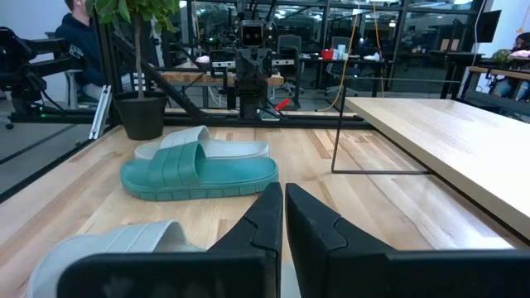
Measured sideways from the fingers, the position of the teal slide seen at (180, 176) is 13.9 cm left.
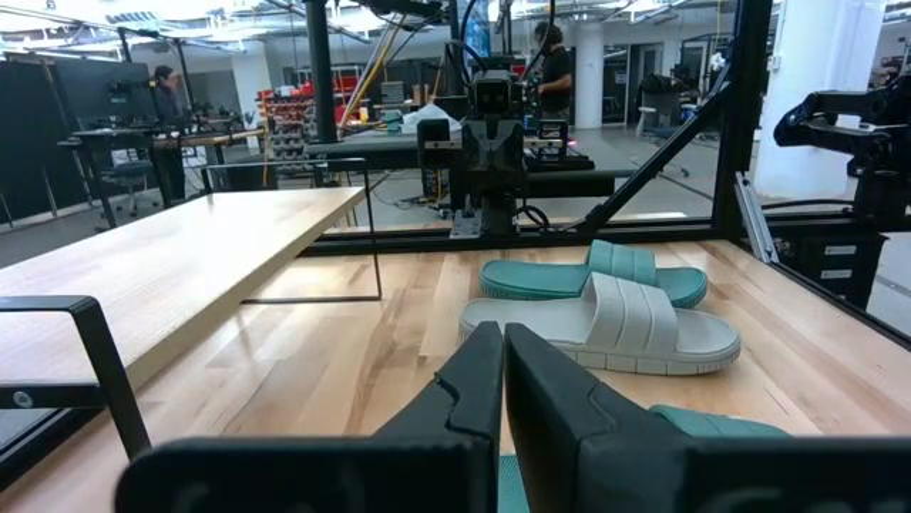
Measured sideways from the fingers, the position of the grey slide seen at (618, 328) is 13.5 cm right.
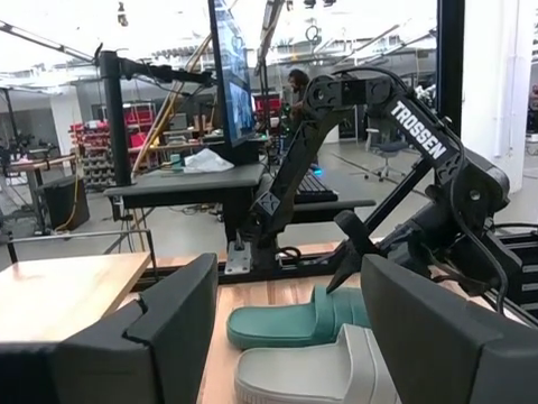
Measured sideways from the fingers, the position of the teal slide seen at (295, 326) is 4.4 cm right.
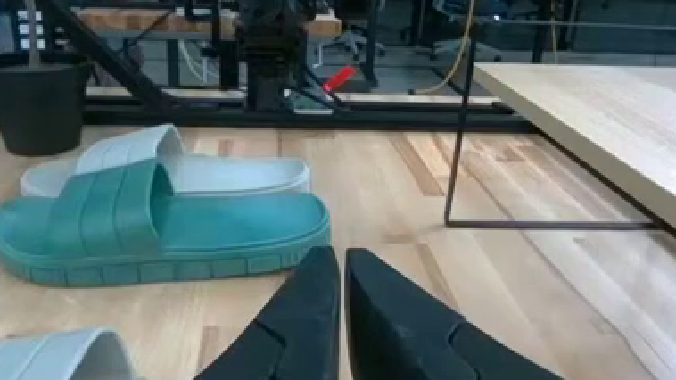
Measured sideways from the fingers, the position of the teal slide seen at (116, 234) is 14.1 cm left.
